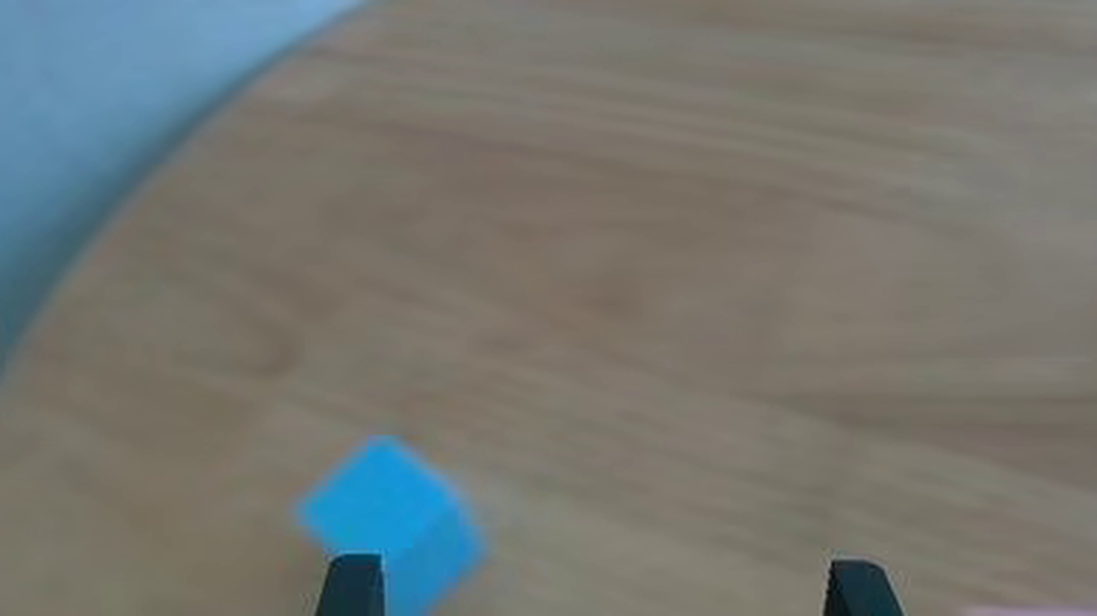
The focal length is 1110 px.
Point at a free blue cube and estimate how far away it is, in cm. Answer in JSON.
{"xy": [383, 504], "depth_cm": 27.2}
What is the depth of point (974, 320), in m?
0.308
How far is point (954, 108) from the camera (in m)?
0.361
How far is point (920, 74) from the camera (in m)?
0.375
